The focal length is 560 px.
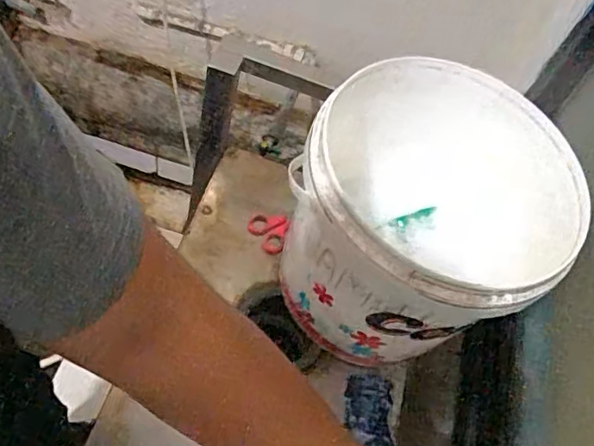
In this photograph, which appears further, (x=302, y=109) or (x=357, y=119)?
(x=302, y=109)

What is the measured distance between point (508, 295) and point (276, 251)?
385 millimetres

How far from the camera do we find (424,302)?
566 millimetres

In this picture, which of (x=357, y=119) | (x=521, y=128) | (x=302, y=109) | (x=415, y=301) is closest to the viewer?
(x=415, y=301)

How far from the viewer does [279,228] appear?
86.2 cm

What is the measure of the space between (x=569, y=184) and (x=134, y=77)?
1021mm

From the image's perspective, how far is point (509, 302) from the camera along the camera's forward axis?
1.799ft

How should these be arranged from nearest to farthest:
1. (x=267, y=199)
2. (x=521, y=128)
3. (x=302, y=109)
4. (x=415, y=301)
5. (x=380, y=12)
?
(x=415, y=301), (x=521, y=128), (x=267, y=199), (x=380, y=12), (x=302, y=109)

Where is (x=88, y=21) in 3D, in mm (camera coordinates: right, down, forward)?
(-470, -455, 1241)

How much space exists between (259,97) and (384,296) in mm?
848

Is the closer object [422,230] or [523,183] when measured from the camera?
[523,183]

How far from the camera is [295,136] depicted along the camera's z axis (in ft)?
4.473

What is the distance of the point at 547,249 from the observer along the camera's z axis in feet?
2.237

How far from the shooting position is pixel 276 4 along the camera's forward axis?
1141 mm

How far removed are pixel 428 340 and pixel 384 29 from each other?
0.722 m

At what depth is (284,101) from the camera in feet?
4.280

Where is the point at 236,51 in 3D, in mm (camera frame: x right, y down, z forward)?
(-132, -375, 1211)

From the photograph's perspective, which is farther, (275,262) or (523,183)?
(275,262)

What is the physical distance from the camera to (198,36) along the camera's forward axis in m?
1.201

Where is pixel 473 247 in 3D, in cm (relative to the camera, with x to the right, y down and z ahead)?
(25.2, 3.3, 81.1)

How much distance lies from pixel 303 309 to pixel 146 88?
824mm

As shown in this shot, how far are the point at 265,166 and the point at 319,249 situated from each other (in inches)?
12.41

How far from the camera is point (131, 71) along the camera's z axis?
1318 millimetres
